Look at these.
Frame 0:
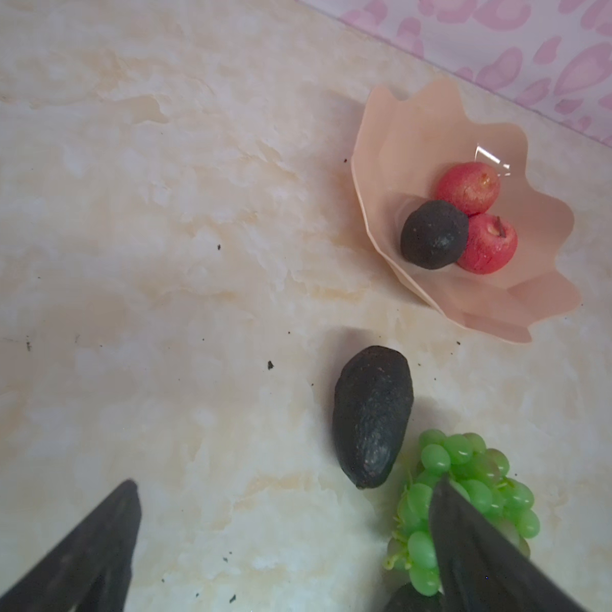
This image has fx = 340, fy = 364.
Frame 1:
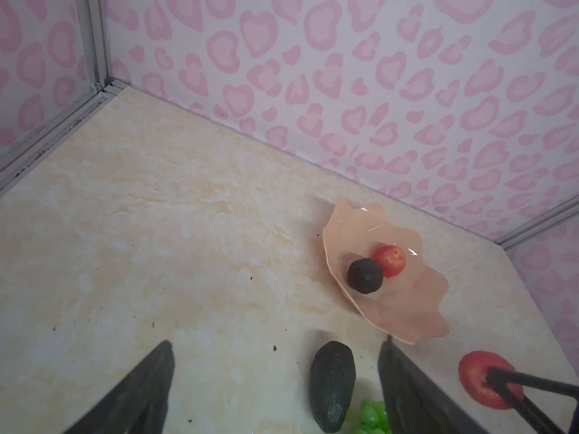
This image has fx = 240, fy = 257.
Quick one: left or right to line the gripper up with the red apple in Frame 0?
right
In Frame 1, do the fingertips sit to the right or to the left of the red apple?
left
